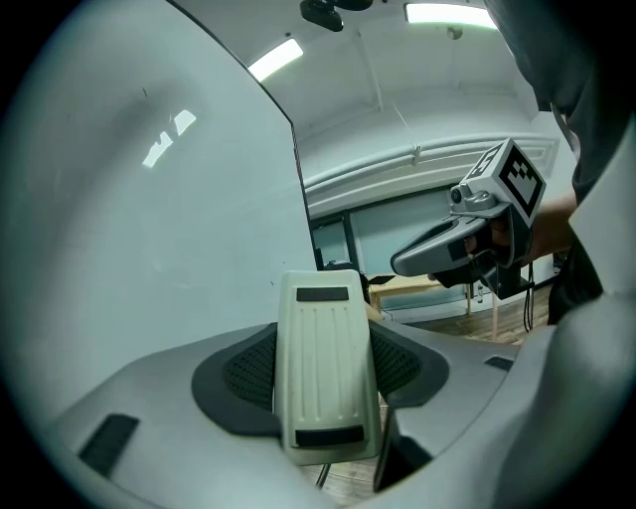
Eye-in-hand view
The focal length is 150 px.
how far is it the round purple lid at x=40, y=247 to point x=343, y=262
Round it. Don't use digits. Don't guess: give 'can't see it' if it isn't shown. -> can't see it
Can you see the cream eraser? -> yes
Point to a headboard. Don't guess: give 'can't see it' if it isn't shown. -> can't see it
